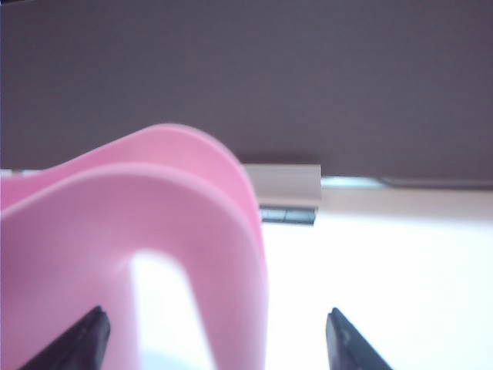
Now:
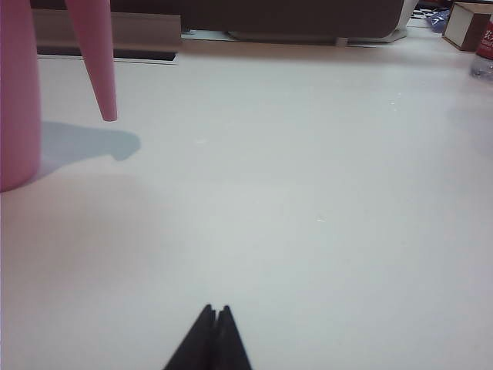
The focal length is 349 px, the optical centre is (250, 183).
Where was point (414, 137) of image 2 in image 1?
out of view
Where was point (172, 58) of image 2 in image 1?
[312, 221]
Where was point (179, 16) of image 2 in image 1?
[319, 166]
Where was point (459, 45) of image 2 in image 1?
out of view
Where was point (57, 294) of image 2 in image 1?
out of view
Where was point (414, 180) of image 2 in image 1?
out of view
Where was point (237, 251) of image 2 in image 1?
out of view
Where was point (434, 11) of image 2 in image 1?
out of view
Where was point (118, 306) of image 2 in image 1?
out of view
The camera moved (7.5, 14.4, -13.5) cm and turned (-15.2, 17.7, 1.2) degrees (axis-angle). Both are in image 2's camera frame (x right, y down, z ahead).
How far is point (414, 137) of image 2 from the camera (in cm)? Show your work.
Same point in image 1: out of view, so can't triangulate
Depth by eye ≈ 43.3 cm
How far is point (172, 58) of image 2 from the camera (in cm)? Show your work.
Same point in image 1: (312, 221)
Lens distortion: small
With the camera's turn undone = (312, 221) rotated by (15.2, -17.7, -1.2) degrees = (202, 127)
Parallax in y = 127 - 58 = 69 px
Pixels from centre = 127 - 183 = -56 px
Depth = (focal length · move down - pixels from centre · move ahead) / parallax = (349 · 14.4 - (-56) · (-13.5)) / 69 = (5025.6 - 756) / 69 = 4269.6 / 69 = 61.9 cm
